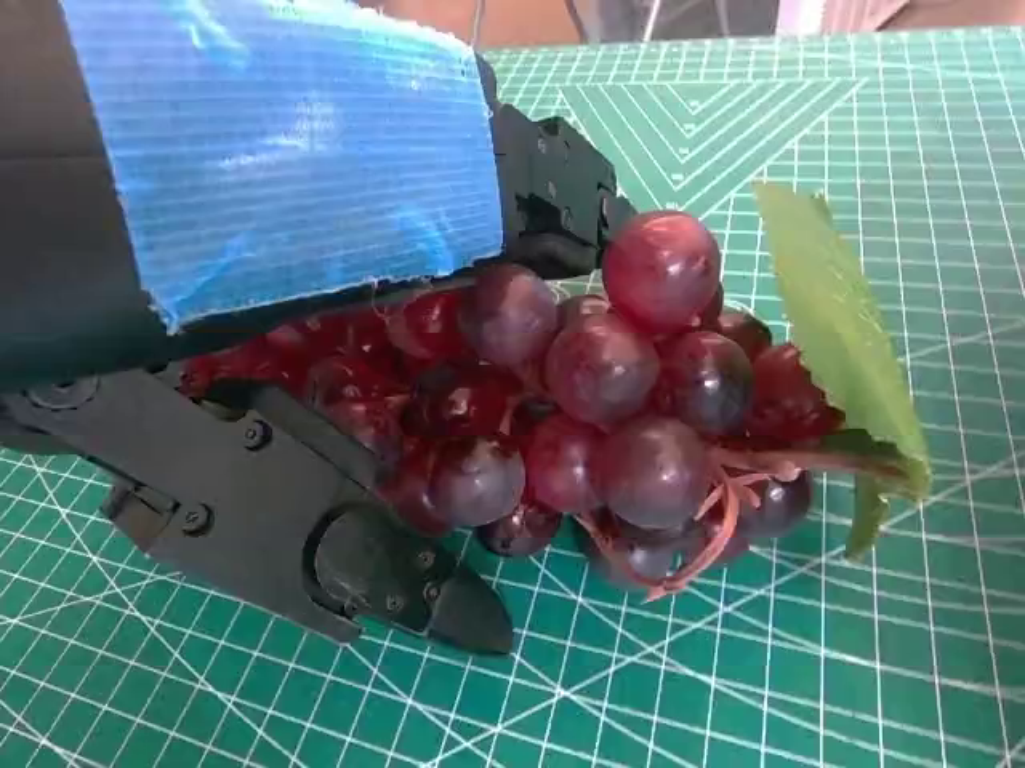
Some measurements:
Question: One of the grapes width, in centimetres?
Answer: 1.9

Question: What distance is the grapes from the camera at, in centimetres?
Answer: 10.4

